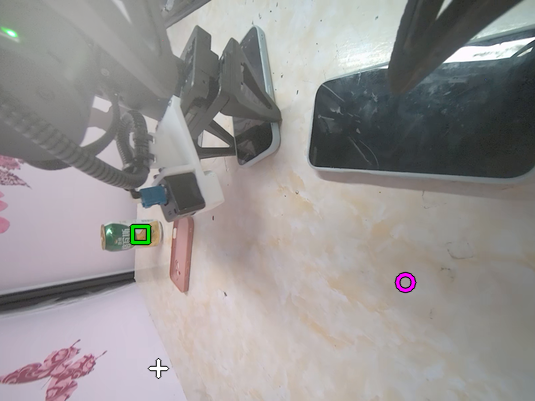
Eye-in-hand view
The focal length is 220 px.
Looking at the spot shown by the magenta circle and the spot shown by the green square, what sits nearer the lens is the spot shown by the magenta circle.
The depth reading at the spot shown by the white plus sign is 23.0 inches.
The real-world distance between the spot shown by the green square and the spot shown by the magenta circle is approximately 21.8 inches.
